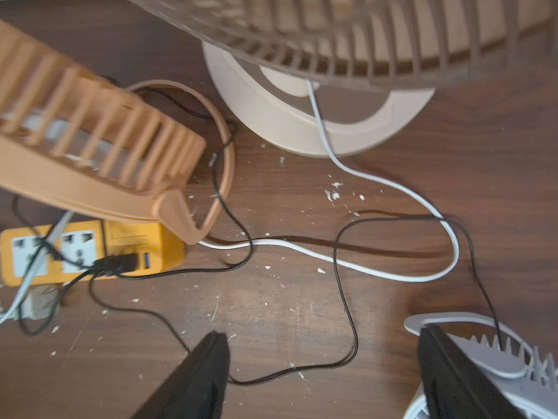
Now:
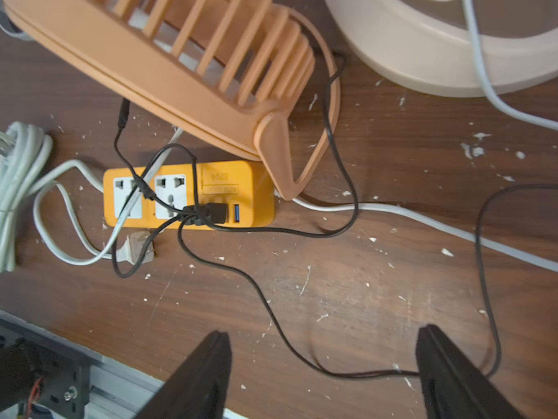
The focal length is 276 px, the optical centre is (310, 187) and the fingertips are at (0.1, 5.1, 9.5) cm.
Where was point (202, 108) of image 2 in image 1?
[105, 198]
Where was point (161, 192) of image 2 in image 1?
[68, 248]
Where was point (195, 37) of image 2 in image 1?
[100, 144]
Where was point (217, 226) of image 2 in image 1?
[127, 275]
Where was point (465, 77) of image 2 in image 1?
[318, 147]
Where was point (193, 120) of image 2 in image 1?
[98, 209]
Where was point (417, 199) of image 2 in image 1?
[297, 233]
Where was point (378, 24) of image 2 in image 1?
[256, 106]
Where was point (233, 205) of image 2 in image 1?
[143, 254]
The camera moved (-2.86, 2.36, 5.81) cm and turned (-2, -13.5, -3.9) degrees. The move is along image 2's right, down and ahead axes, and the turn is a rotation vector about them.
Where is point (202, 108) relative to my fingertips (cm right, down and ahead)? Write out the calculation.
In image 1: (105, 198)
Lens distortion: small, but non-square pixels can throw off triangulation
Estimated depth ≈ 10.9 cm
Right of the camera ≈ -4.3 cm
Down from the camera ≈ -2.9 cm
Offset = (right, down, depth) - fingertips = (-4.3, -2.9, 10.9) - (0.1, 5.1, 9.5) = (-4.4, -8.0, 1.4) cm
Would closing now pinch that exact spot? no
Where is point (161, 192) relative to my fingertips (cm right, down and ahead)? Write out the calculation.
In image 1: (68, 248)
Lens distortion: small, but non-square pixels can throw off triangulation
Estimated depth ≈ 22.5 cm
Right of the camera = (x - centre x) × depth / focal length = (161 - 310) × 22.5 / 276 = -12.1 cm
Down from the camera = (y - centre y) × depth / focal length = (192 - 187) × 22.5 / 276 = 0.4 cm
Offset = (right, down, depth) - fingertips = (-12.1, 0.4, 22.5) - (0.1, 5.1, 9.5) = (-12.2, -4.7, 13.0) cm
Would closing now pinch that exact spot? no
